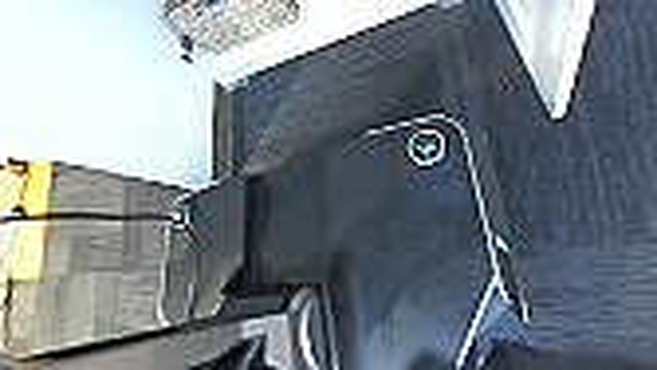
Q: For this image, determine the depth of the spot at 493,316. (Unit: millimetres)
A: It's roughly 412 mm from the lens.
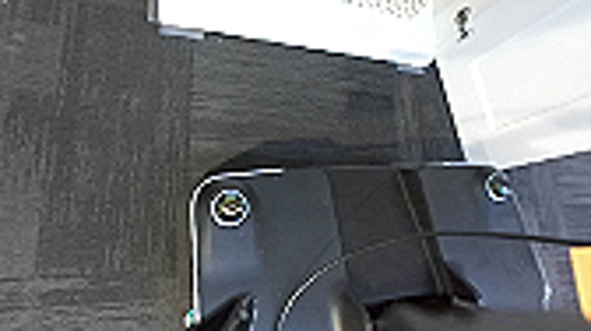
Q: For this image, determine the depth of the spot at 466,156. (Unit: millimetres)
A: It's roughly 920 mm from the lens.
